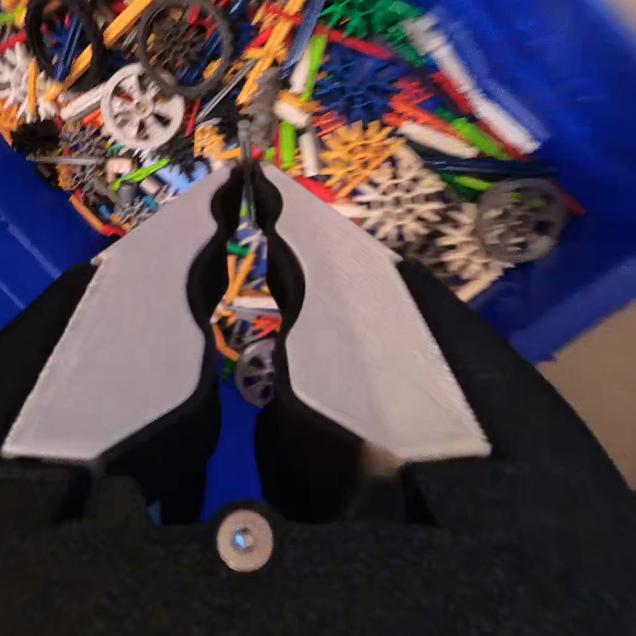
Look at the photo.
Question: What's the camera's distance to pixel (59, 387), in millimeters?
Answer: Approximately 71 millimeters.

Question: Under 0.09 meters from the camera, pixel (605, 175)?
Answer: No.

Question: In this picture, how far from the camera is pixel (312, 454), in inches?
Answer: Approximately 3.0 inches.

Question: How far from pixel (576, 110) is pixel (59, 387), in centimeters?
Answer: Approximately 17.6 centimeters.

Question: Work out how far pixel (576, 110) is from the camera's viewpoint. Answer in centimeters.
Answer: Approximately 16.8 centimeters.

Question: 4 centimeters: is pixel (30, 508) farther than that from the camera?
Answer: Yes.

